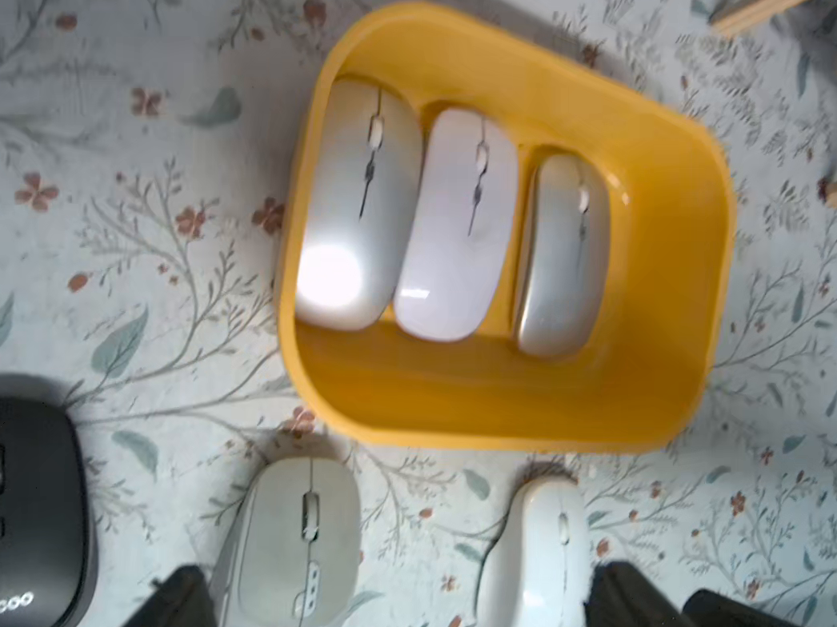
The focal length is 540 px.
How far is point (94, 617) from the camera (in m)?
0.231
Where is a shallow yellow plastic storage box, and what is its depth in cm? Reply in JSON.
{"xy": [470, 394], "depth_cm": 28.1}
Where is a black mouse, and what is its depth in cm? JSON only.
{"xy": [0, 554], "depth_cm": 19.1}
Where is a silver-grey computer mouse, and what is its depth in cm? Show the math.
Location: (566, 241)
Endpoints: (551, 356), (577, 156)
Span in pixels = √((577 − 551)² + (356 − 156)²) = 202 px
Actual span ≈ 10.6 cm
Distance from the camera = focal length × actual span ÷ span in pixels = 540 × 10.6 ÷ 202 = 28.3 cm
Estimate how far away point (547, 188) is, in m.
0.291
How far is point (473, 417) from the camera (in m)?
0.252
